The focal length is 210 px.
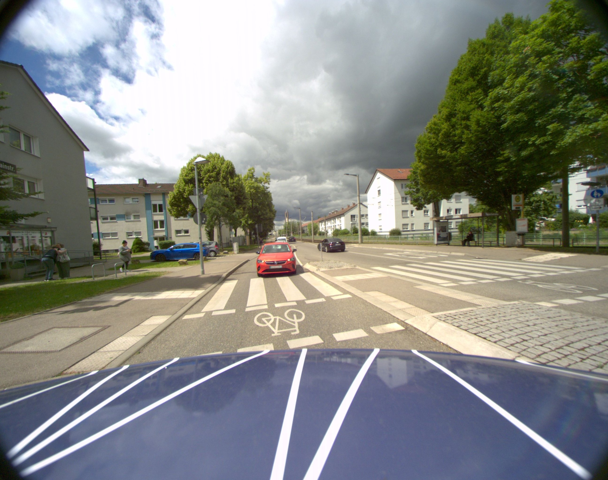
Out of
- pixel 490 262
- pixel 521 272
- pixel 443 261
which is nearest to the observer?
pixel 521 272

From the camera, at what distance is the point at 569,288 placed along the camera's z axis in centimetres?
578

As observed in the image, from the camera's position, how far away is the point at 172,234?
34052mm

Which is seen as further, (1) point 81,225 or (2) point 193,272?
(1) point 81,225

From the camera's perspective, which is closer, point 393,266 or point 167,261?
point 393,266

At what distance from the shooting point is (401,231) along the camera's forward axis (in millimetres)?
39808

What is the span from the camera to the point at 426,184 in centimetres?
1688

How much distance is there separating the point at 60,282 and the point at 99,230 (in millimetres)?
30945

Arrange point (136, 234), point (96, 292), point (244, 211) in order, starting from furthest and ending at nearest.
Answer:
point (136, 234) → point (244, 211) → point (96, 292)

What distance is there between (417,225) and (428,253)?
31.4 metres

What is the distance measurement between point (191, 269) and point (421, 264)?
1276 centimetres

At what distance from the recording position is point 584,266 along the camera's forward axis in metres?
8.42

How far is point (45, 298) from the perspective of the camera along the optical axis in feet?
21.9

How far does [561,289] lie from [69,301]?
44.3ft

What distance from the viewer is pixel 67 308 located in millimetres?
5411

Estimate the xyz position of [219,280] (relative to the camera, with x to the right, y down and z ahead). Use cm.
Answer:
(-363, 162, 905)

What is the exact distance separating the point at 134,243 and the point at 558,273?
40858 millimetres

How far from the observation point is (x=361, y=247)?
23571mm

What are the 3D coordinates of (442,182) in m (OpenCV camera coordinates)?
(10.76, -4.67, 16.71)

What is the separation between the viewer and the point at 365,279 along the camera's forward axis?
7.73 meters

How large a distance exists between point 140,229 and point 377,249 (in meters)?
35.3

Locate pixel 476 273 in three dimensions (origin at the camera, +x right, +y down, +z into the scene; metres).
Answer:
(6.60, 1.20, 8.21)

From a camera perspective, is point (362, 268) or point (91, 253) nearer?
point (362, 268)
